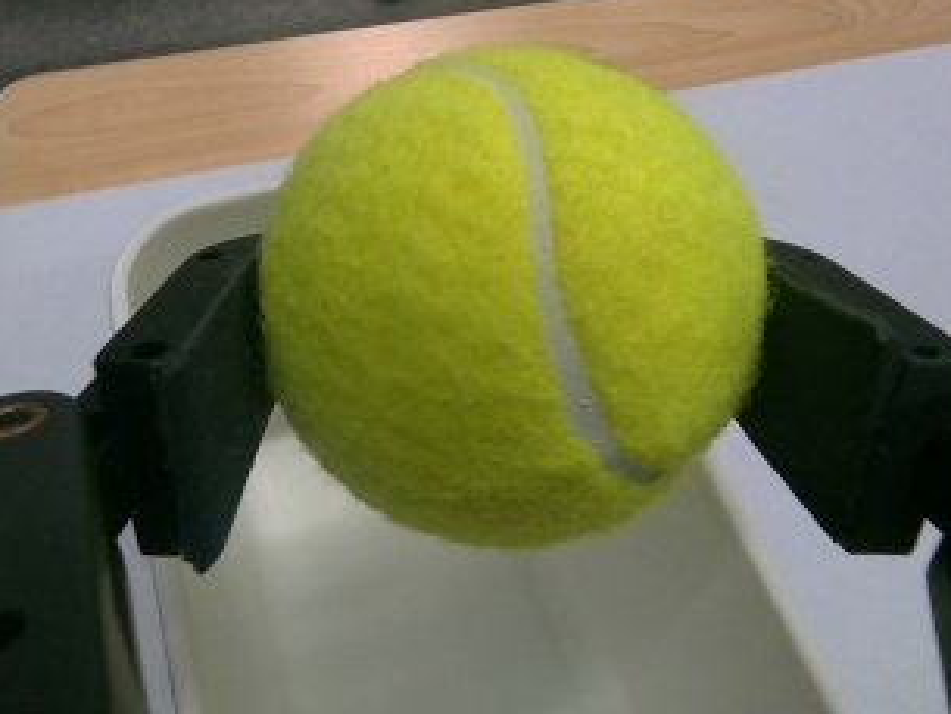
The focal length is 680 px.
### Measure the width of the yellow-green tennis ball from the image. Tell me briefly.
It's about 53 millimeters across.

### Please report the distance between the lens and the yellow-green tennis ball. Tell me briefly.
Around 59 millimeters.

